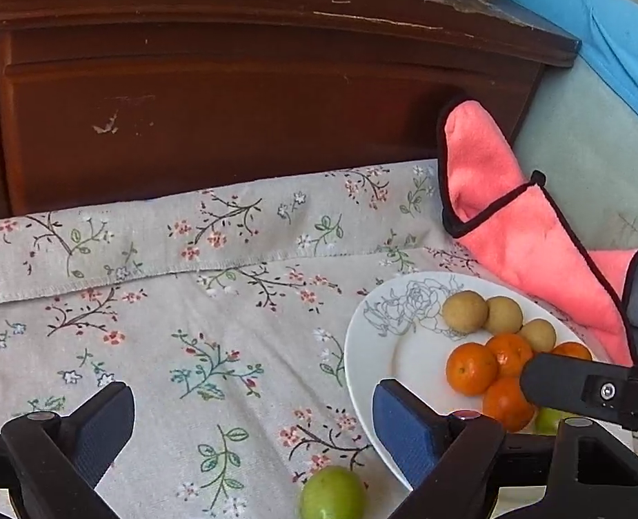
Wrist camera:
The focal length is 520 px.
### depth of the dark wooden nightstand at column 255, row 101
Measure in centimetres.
30.9 cm.

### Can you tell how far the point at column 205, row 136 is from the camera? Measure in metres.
0.309 m.

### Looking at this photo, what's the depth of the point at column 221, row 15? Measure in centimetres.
24.5 cm.

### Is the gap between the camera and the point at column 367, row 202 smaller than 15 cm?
No.

